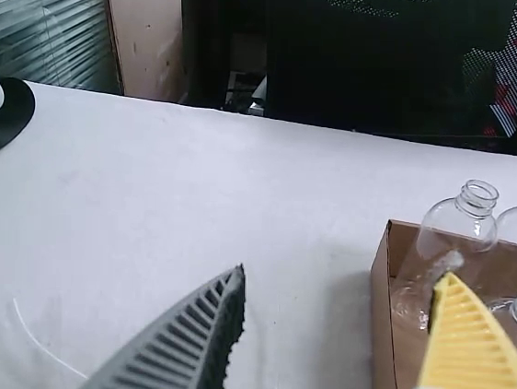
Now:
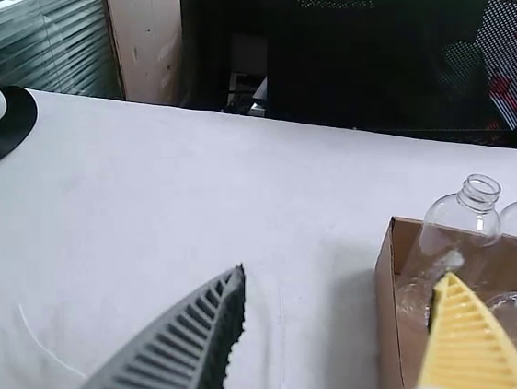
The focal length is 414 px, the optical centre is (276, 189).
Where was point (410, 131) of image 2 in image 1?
[408, 134]
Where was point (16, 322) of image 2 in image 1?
[9, 315]
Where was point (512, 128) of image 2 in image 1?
[509, 135]
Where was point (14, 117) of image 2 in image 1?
[11, 109]
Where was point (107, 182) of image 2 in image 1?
[104, 177]
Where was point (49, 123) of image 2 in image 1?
[46, 115]
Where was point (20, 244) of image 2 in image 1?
[15, 238]
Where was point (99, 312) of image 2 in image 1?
[94, 308]
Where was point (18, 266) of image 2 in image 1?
[13, 260]
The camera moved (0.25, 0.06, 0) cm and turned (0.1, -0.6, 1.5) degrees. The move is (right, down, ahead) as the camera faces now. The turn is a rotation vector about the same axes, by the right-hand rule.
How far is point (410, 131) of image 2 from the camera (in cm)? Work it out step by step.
In image 1: (408, 134)
Lens distortion: small
With the camera's turn undone = (408, 134) rotated by (-0.1, 0.6, -1.5) degrees = (411, 131)
Shift in x = 411 − 410 = 1 px, too small to triangulate
Depth ≈ 72.4 cm
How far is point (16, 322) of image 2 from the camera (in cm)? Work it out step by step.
In image 1: (9, 315)
Lens distortion: small
With the camera's turn undone = (9, 315) rotated by (-0.1, 0.6, -1.5) degrees = (18, 322)
Shift in x = 18 − 16 = 2 px, too small to triangulate
Depth ≈ 31.4 cm
